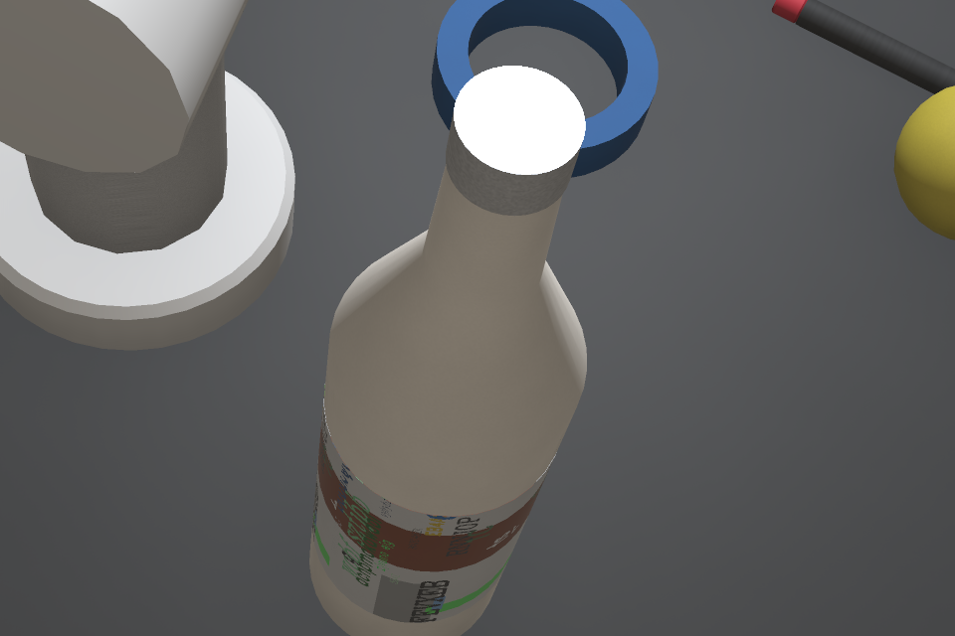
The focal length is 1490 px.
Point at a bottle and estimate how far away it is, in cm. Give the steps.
Position in the image: (452, 376)
Endpoints: (330, 340), (586, 365)
Apparent size = √((586 − 330)² + (365 − 340)²) = 257 px
True size ≈ 7.4 cm
Distance from the camera = focal length × true size / apparent size = 1490 × 7.4 / 257 = 42.9 cm
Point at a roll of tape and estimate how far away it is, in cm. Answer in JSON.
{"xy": [576, 20], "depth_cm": 72.7}
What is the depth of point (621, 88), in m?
0.71
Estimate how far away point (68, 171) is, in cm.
56.0
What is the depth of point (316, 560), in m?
0.56
